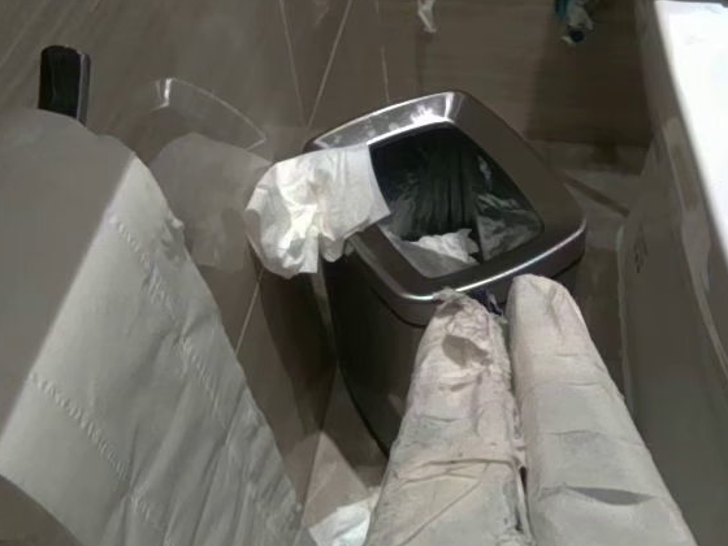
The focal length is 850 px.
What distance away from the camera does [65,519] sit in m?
0.21

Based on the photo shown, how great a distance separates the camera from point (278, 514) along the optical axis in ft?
1.24

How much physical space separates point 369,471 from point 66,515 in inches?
26.44

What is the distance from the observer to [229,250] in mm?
612

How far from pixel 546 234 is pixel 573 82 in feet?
1.70

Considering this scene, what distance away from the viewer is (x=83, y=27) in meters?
0.40

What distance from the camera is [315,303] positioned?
2.795 ft

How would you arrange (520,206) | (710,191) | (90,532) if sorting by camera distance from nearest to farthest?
(90,532), (710,191), (520,206)

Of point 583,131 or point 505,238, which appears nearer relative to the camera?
point 505,238

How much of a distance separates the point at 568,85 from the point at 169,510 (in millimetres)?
956

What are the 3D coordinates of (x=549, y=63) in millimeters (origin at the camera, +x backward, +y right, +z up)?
(-1095, 240, 267)

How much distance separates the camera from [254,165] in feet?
2.14

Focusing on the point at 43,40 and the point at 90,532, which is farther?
the point at 43,40

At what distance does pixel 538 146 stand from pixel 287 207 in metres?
0.60

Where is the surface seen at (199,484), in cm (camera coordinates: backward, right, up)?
(-29.5, -5.7, -7.5)

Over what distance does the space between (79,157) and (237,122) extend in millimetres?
373

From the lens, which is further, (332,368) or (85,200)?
(332,368)

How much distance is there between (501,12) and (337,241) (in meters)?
0.52

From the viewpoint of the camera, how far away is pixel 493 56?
3.634 feet

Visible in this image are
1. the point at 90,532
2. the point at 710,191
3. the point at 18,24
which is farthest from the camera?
the point at 710,191

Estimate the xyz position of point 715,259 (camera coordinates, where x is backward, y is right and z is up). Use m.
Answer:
(-0.477, 0.204, 0.008)

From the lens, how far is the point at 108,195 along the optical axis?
0.796 feet

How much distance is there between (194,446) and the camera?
28.9 cm
